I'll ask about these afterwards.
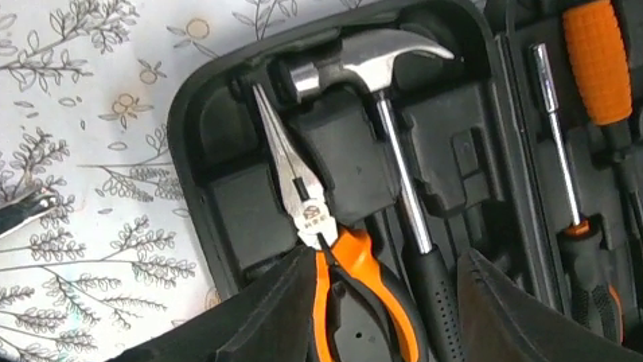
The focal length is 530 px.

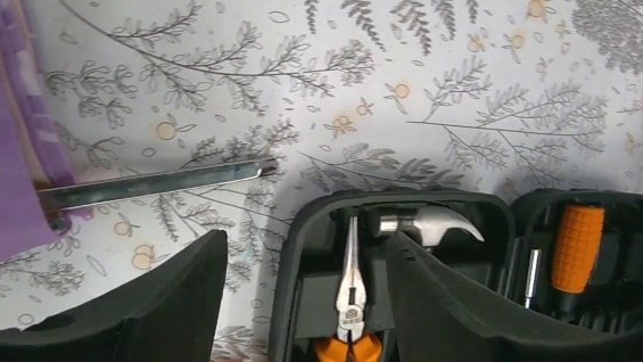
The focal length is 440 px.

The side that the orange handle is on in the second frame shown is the right.
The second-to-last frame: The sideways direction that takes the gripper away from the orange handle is left.
